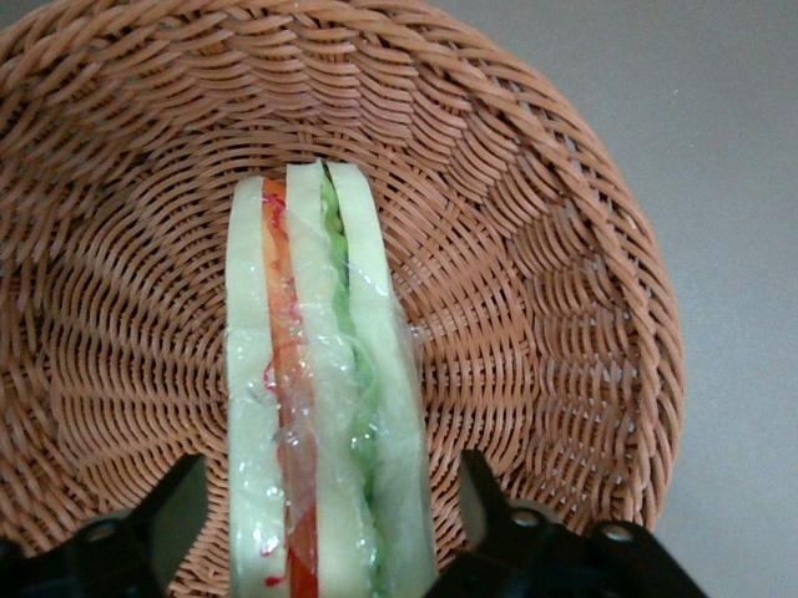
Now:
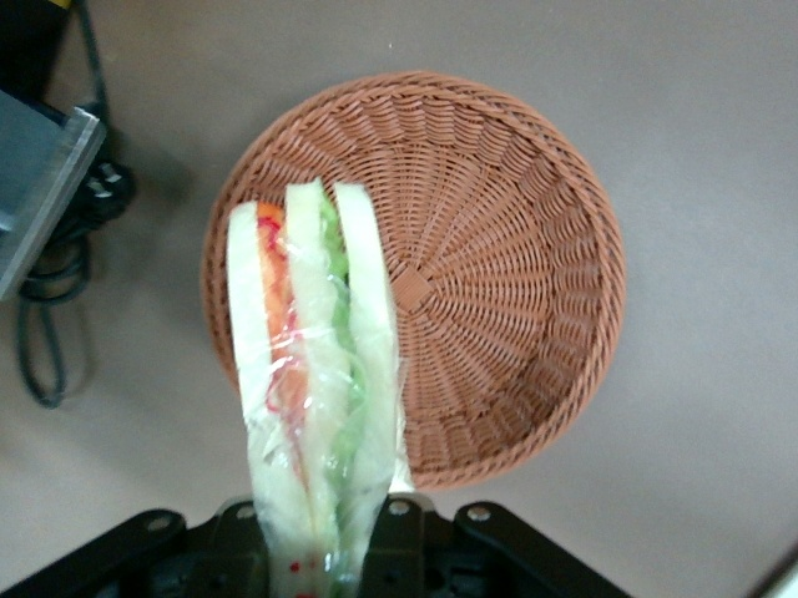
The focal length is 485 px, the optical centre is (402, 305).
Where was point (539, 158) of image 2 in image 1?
[562, 207]
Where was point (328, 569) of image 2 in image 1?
moved
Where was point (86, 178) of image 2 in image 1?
out of view
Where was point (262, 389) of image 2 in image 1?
moved
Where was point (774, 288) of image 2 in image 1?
out of view
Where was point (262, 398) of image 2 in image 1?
moved
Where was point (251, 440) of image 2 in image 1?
moved
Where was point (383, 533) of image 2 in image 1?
on the gripper
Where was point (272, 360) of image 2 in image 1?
moved
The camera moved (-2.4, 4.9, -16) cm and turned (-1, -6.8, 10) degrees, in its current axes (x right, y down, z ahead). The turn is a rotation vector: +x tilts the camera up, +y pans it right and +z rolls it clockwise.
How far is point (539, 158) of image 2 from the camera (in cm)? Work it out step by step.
Same point in image 1: (562, 207)
Lens distortion: small
With the camera's turn undone = (562, 207) rotated by (1, 6.8, -10) degrees = (608, 161)
Disparity in x = 608 - 539 = 69 px
Pixels from centre = 608 - 402 = 206 px
Depth = (focal length * move right - pixels from centre * move ahead) / disparity = (485 * (-2.4) - 206 * (-16)) / 69 = (-1164 - (-3296)) / 69 = 2132 / 69 = 30.9 cm
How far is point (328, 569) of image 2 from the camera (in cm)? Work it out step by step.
Same point in image 1: it moved, so can't triangulate
Estimated depth ~ 10.9 cm
